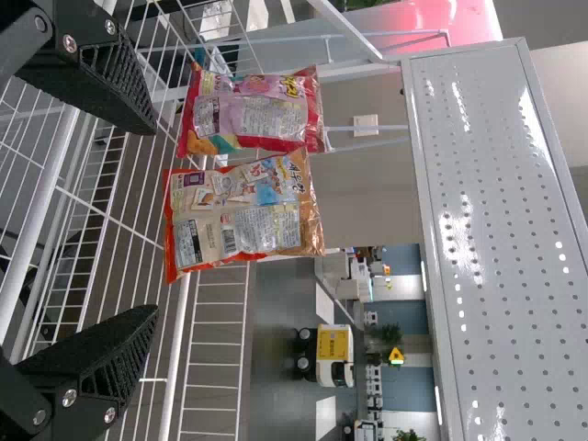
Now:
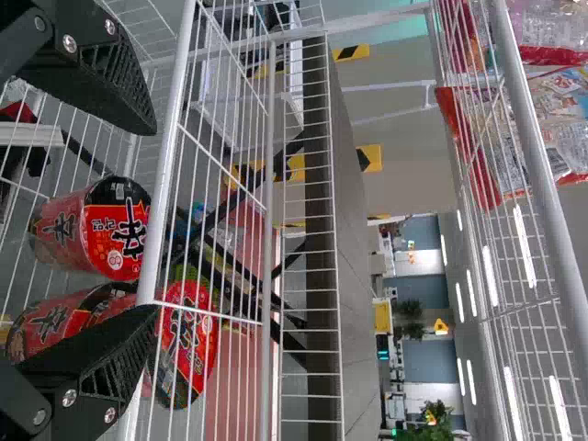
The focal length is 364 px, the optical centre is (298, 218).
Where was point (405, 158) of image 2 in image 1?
[386, 188]
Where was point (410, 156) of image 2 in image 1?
[391, 187]
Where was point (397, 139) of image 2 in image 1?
[379, 169]
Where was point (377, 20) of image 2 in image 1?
[357, 62]
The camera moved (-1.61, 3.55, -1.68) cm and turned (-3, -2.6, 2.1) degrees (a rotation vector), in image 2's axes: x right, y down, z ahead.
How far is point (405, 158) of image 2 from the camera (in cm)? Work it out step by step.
Match in image 1: (386, 188)
Lens distortion: small
With the camera's turn undone = (386, 188) rotated by (3, 2.6, -2.1) degrees = (403, 165)
Disparity in y = 165 − 158 = 7 px, too small to triangulate
Estimated depth ≈ 164.2 cm
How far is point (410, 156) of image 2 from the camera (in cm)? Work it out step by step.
Match in image 1: (391, 187)
Lens distortion: small
With the camera's turn undone = (391, 187) rotated by (3, 2.6, -2.1) degrees = (408, 163)
Disparity in y = 163 − 156 = 7 px, too small to triangulate
Estimated depth ≈ 163.4 cm
